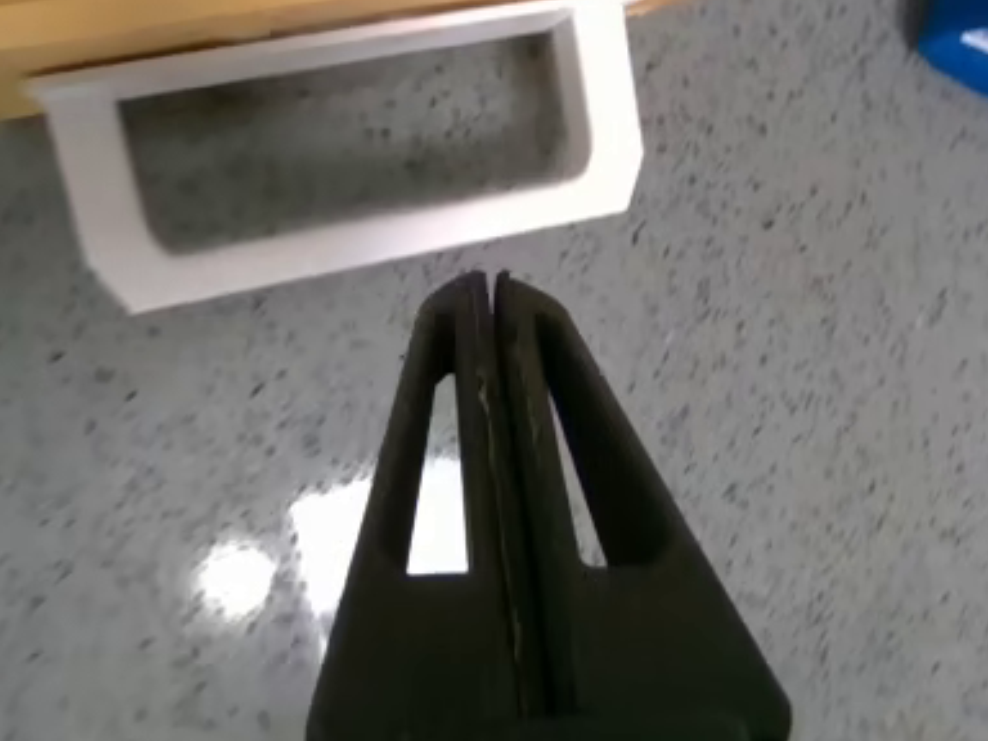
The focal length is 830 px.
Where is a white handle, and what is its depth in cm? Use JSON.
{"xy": [158, 279], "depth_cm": 20.0}
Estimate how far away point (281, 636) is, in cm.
26.2
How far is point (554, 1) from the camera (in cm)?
20.2
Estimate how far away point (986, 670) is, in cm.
32.9
